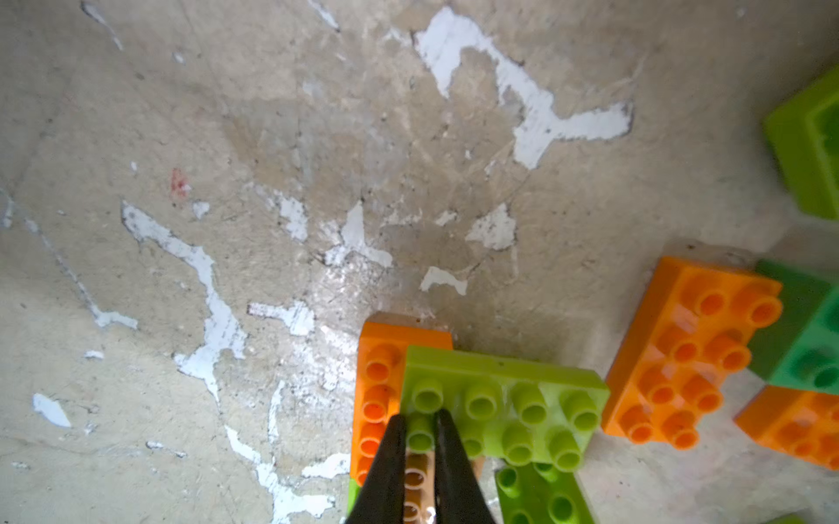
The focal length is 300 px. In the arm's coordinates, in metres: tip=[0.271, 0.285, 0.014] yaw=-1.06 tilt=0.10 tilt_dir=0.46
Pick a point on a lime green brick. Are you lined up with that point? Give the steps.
Lime green brick: at (504, 408)
Going straight down, the gripper lands at: (419, 428)
Offset right in the image ≈ 0.027 m
Offset up in the image ≈ 0.007 m
Image right, in the arm's axes = (cos(yaw), sin(yaw)) = (cos(-1.06), sin(-1.06)) = (0.489, -0.872)
Image up, in the arm's axes = (-sin(yaw), cos(yaw)) = (0.872, 0.489)
Move = offset right × image right + offset up × image up = 0.027 × (0.489, -0.872) + 0.007 × (0.872, 0.489) = (0.019, -0.020) m
Goal = tip + move = (0.271, 0.285) + (0.019, -0.020) = (0.290, 0.265) m
Length of the move = √(0.019² + (-0.020)²) = 0.028 m
Lined up (within 0.02 m)? 0.028 ≥ 0.02, so no
